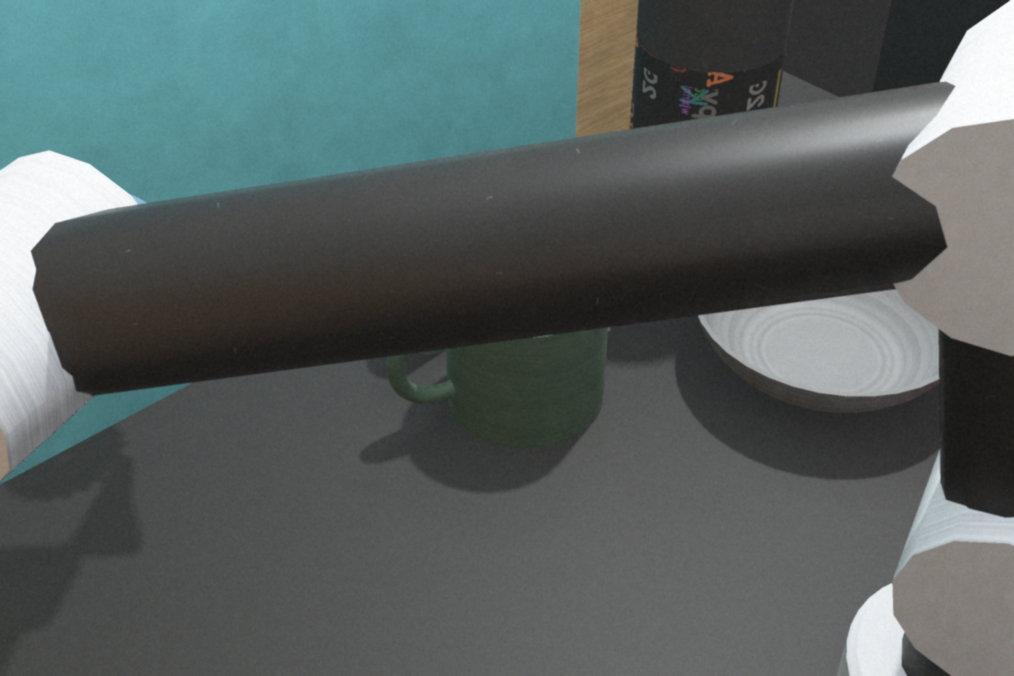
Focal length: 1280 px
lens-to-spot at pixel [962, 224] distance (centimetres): 39
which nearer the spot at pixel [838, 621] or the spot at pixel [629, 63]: spot at pixel [838, 621]
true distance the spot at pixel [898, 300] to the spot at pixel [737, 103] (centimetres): 16
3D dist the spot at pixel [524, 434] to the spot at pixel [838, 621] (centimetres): 19
